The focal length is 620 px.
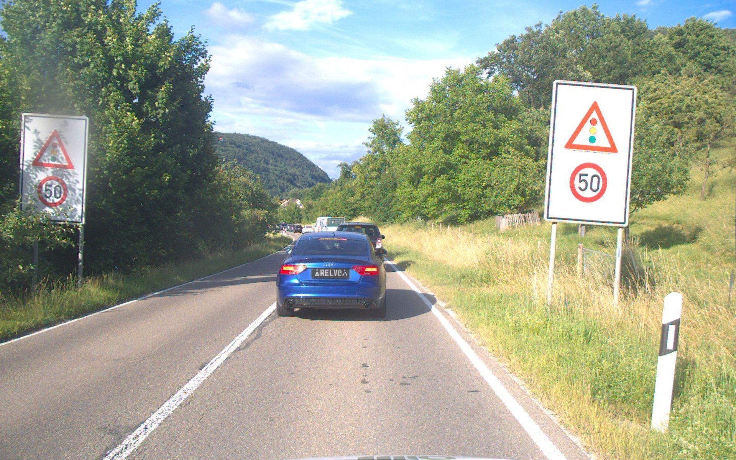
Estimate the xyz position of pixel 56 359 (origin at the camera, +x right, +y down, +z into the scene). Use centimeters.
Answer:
(-353, 141, 687)

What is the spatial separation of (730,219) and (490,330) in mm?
19133

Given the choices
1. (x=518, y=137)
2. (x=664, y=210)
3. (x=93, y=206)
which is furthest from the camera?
(x=518, y=137)

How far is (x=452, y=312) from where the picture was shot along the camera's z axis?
11332mm

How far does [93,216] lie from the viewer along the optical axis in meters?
14.7

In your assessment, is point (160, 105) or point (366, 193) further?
point (366, 193)

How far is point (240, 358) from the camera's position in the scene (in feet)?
23.1

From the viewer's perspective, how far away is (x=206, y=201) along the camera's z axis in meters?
24.4

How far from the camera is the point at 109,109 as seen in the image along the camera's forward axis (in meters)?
17.0

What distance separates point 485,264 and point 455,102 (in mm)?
28741

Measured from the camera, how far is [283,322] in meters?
9.57

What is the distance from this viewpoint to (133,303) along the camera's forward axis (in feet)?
39.1

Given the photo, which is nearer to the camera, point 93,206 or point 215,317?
point 215,317

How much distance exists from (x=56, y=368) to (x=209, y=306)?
194 inches

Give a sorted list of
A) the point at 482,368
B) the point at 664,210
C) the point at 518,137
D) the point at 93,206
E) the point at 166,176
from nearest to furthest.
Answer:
the point at 482,368, the point at 93,206, the point at 166,176, the point at 664,210, the point at 518,137

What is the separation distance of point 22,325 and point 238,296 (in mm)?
4699

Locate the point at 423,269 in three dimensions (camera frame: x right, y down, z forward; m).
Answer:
(1.57, 1.30, 19.54)

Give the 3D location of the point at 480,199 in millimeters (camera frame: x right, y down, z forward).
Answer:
(8245, -1951, 47829)

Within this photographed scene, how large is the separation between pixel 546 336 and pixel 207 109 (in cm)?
1456

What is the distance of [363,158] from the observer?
7928 cm

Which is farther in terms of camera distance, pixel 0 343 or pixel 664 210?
pixel 664 210

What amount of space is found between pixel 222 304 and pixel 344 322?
306 centimetres

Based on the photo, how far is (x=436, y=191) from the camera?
146 ft
